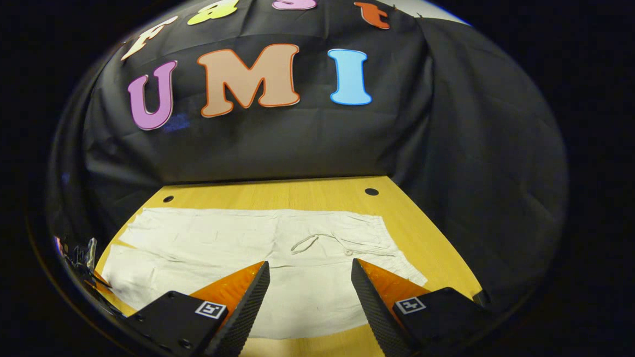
**In this photo, does the spot at pixel (305,179) lie less than 0.92 m from the point the shot was taken from? (Y/N)**
Y

**From the viewpoint of this shot, is the spot at pixel (198,232) under 0.7 m away? (Y/N)**
Y

**distance from the spot at pixel (198,232) to the wooden table seen at (297,193)? I need it in m.**
0.372 m

**Distance of the spot at pixel (453,230) from camera < 1 m? (Y/N)**
Y

**i need the depth for the spot at pixel (291,193)
I need it in m.**
0.625 m

**dist the spot at pixel (331,315) to the spot at pixel (357,73)? I need it in m.**
0.812 m

**Tell me the distance from the viewpoint to the wooden table seen at (297,193). I need it in m.**
0.627 m

**Say whether the spot at pixel (331,315) is located less than 0.13 m from the camera that shot this. (Y/N)**
N

